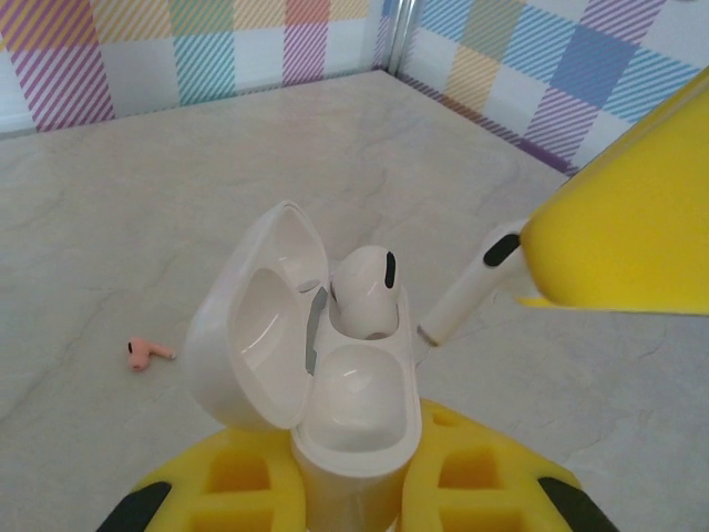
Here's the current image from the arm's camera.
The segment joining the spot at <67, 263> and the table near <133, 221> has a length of seven centimetres.
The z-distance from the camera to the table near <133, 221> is forty-one centimetres.
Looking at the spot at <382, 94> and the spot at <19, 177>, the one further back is the spot at <382, 94>.
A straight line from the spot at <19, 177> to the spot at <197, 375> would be forty-eight centimetres long.
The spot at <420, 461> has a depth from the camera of six centimetres.
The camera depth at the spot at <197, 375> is six centimetres.
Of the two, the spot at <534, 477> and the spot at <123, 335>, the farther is the spot at <123, 335>.
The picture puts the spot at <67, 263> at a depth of thirty-six centimetres.
